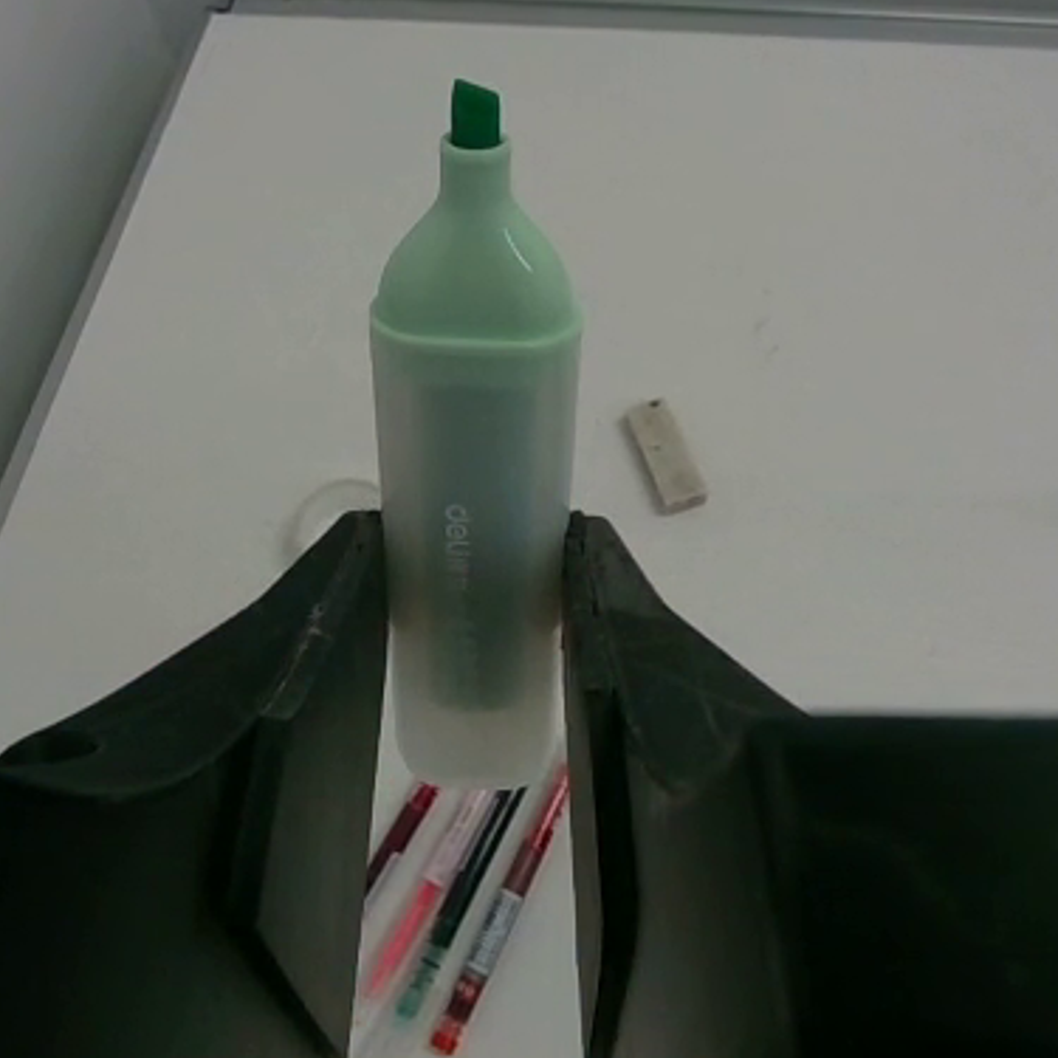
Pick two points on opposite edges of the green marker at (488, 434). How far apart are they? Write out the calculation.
Real size ≈ 2.3 cm
Endpoints: (379, 434), (571, 434)
Size in pixels = 571 - 379 = 192 px
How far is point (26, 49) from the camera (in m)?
0.653
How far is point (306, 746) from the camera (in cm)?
8.8
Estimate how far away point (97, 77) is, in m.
0.734
